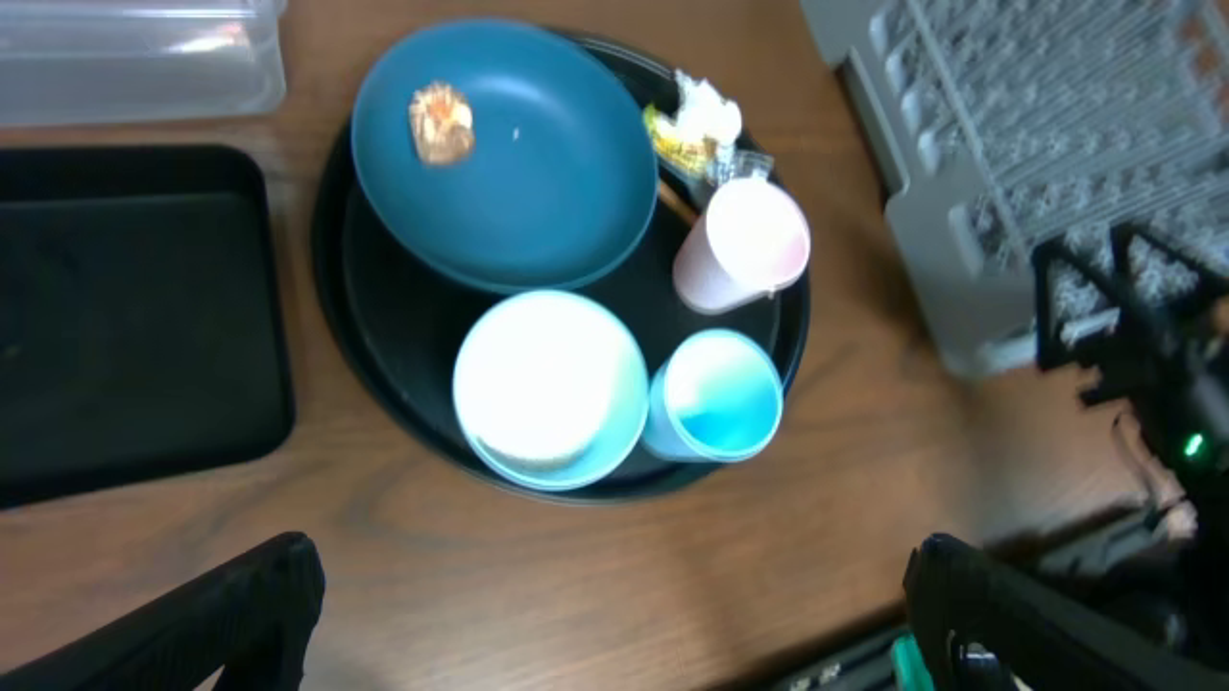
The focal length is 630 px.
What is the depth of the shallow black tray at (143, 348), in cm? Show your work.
Actual span: about 18.1 cm
Opposite edges: (139, 149), (147, 477)
Apparent span = sqrt((147 - 139)^2 + (477 - 149)^2) = 328 px
Distance from the camera = focal length * actual span / apparent span = 630 * 18.1 / 328 = 34.8 cm
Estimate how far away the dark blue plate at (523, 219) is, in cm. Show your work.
Actual span: about 19.8 cm
Opposite edges: (356, 168), (650, 142)
Apparent span = sqrt((650 - 356)^2 + (168 - 142)^2) = 295 px
Distance from the camera = focal length * actual span / apparent span = 630 * 19.8 / 295 = 42.3 cm
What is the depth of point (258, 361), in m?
0.367
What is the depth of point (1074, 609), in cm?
6.7
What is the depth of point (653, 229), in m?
0.482
